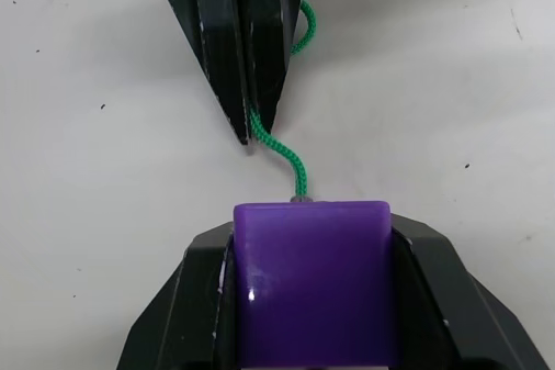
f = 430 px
For a two-finger grasp, how wide is the purple block at pixel <313, 282>? (Unit: m) 0.027
Say the depth of the purple block at pixel <313, 282>. (Unit: m) 0.077
